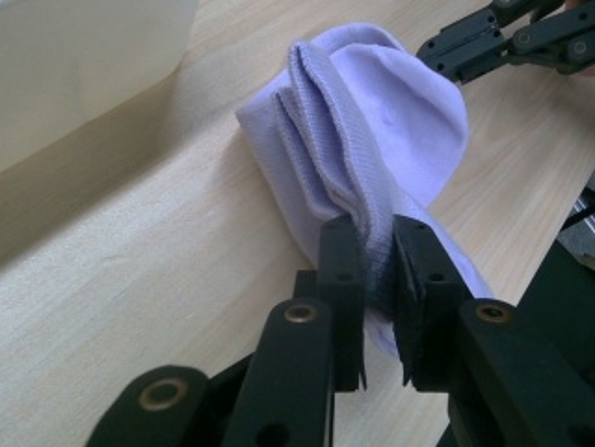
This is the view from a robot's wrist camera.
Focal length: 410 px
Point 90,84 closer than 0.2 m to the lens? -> Yes
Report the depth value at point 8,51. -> 0.088 m
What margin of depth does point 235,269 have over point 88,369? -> 0.023 m
